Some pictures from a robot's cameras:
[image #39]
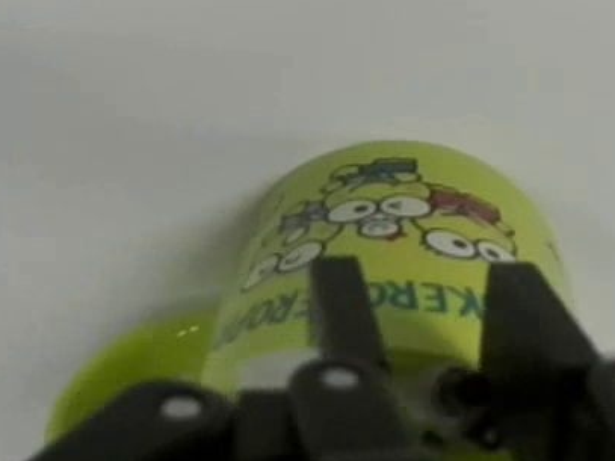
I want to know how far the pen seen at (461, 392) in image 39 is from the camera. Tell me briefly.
About 7.3 inches.
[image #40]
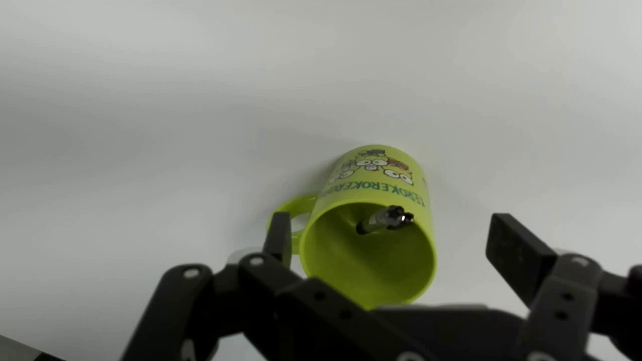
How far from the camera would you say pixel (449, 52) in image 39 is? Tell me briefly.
Estimated at 10.3 inches.
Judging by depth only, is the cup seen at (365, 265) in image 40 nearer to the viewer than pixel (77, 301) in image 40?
yes
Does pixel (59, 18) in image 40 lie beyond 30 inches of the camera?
no
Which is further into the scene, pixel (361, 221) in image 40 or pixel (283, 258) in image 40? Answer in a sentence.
Pixel (361, 221) in image 40 is more distant.
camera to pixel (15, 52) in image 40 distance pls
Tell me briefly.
Depth: 12.8 inches.
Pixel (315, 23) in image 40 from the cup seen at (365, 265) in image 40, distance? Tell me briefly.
Close to 7.2 inches.
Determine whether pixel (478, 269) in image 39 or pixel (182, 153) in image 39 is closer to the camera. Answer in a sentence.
That's pixel (478, 269) in image 39.
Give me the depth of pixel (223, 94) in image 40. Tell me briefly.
Approximately 12.0 inches.
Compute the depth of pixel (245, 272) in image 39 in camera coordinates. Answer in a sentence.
It's roughly 9.5 inches from the lens.
